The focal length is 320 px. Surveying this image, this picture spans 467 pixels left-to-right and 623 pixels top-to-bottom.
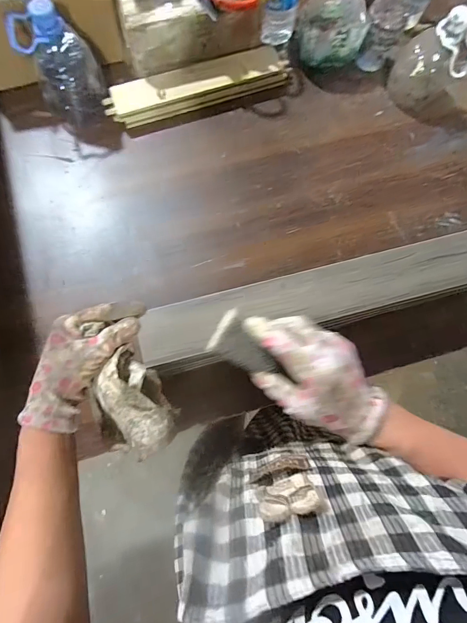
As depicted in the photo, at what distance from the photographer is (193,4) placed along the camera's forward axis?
0.48 m

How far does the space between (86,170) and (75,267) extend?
0.17 meters

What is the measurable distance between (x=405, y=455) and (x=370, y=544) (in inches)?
5.29

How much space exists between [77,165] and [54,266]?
0.581 feet

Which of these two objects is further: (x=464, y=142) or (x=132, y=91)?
(x=464, y=142)

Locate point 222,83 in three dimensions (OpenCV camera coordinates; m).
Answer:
(-0.020, -0.374, 0.546)

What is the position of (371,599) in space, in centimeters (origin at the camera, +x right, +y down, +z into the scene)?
(7.8, 16.3, 18.0)

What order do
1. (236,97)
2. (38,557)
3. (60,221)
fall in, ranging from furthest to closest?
(236,97) → (60,221) → (38,557)

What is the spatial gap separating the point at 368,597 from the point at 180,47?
68.7 centimetres

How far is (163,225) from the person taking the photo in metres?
0.51

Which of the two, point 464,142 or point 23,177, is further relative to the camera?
point 464,142

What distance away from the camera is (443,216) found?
547mm

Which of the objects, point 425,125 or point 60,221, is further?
point 425,125

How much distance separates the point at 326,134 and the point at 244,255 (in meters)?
0.27

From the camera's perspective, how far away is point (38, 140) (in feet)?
1.71

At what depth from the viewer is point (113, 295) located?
473 millimetres

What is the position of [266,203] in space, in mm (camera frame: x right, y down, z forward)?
(51, -171, 525)

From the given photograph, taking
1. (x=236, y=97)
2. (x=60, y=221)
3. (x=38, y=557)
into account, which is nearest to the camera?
(x=38, y=557)

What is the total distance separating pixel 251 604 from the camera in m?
0.17

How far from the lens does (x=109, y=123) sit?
1.740ft

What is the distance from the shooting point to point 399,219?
539mm

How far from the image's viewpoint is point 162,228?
51.0cm

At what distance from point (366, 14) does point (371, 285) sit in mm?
499
